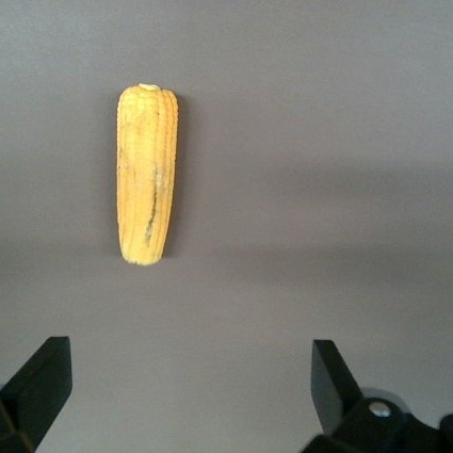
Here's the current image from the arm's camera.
hand move to the corn near (147, 108): 4.6 cm left, then 11.2 cm up, then 17.2 cm forward
